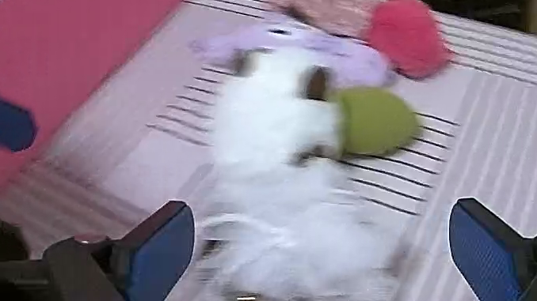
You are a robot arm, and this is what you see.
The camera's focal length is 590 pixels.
Does the pink plush @ x=405, y=33 stay within the width that fits between gripper fingers opened to 5 inches?
A) Yes
B) No
A)
For moving the green egg-shaped sponge to the pink plush @ x=405, y=33, state the direction in the image: up or down.
A) down
B) up
B)
Measured from the green egg-shaped sponge, is the purple plush @ x=356, y=65 up or down in the camera frame?
A) up
B) down
A)
